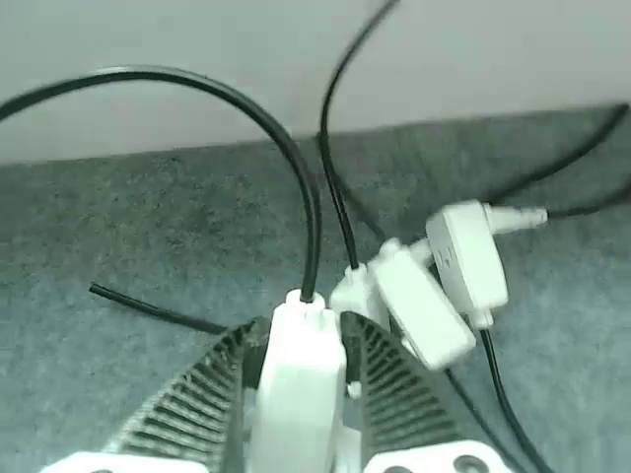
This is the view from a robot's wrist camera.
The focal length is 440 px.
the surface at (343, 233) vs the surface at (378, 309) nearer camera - The surface at (378, 309).
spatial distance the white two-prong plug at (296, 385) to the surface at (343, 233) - 15.4 cm.
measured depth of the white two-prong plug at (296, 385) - 10.5 cm.
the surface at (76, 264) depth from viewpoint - 31.1 cm.
